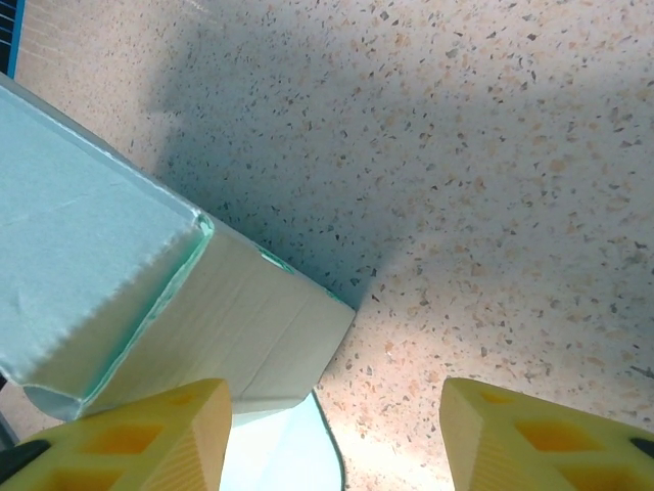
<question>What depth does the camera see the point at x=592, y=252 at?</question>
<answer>The depth of the point at x=592, y=252 is 116 millimetres.</answer>
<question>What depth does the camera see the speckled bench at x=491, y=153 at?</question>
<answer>The depth of the speckled bench at x=491, y=153 is 136 millimetres.</answer>
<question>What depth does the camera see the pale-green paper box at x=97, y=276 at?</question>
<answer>The depth of the pale-green paper box at x=97, y=276 is 76 millimetres.</answer>
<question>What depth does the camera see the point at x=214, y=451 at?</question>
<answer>The depth of the point at x=214, y=451 is 83 millimetres.</answer>
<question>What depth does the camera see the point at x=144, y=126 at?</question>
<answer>The depth of the point at x=144, y=126 is 296 millimetres.</answer>
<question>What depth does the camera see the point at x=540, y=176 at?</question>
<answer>The depth of the point at x=540, y=176 is 126 millimetres.</answer>
